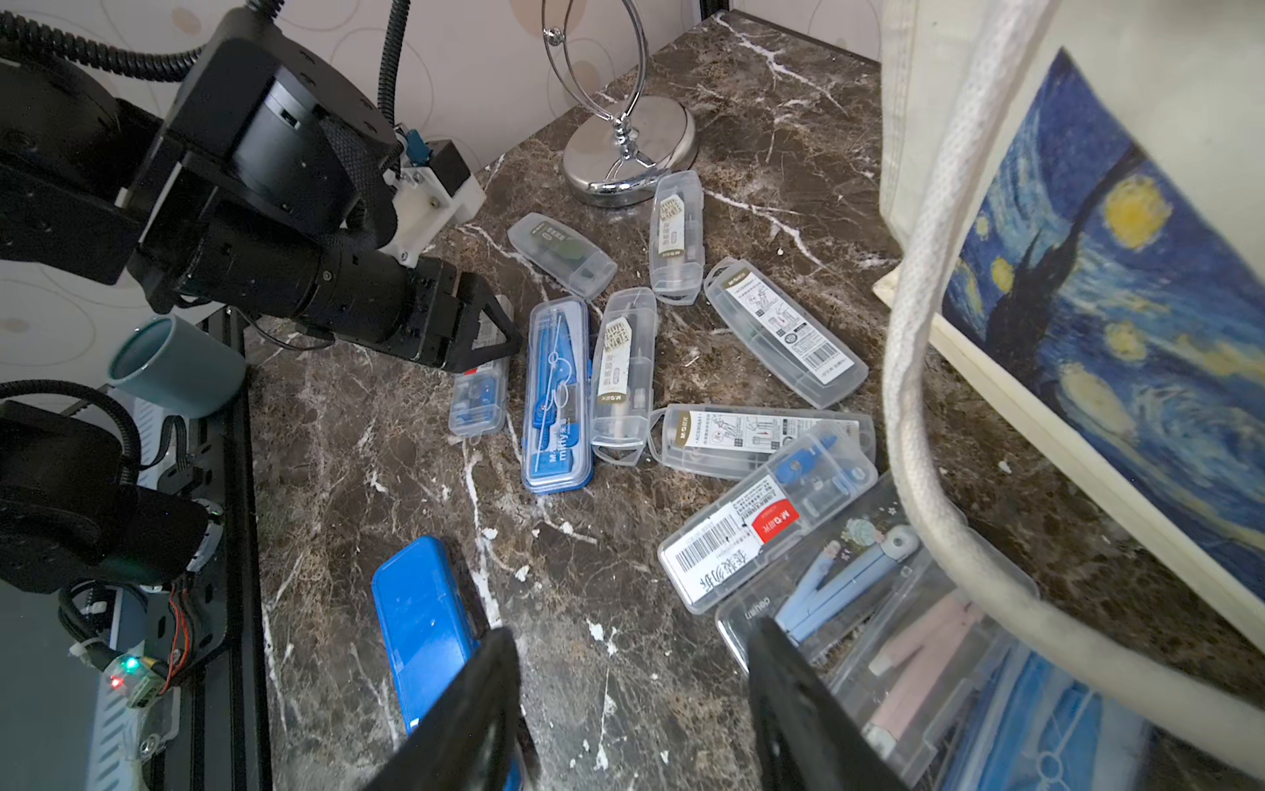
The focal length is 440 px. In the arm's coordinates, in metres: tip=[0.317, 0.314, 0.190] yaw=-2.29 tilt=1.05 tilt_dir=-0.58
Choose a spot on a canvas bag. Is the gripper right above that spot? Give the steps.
Canvas bag: at (1108, 287)
Where the gripper would land: (708, 675)
Gap right in the image ≈ 0.159 m
Gap up in the image ≈ 0.104 m
Image right, in the arm's axes = (cos(yaw), sin(yaw)) = (cos(-2.29), sin(-2.29)) = (-0.659, -0.752)
Image up, in the arm's axes = (-sin(yaw), cos(yaw)) = (0.752, -0.659)
Move = gap right · image right + gap up · image up = 0.159 · (-0.659, -0.752) + 0.104 · (0.752, -0.659) = (-0.027, -0.188) m
New position = tip + move = (0.317, 0.314) + (-0.027, -0.188) = (0.290, 0.126) m
Length of the move = √((-0.027)² + (-0.188)²) = 0.190 m
Lined up (within 0.02 m)? 0.190 ≥ 0.02, so no
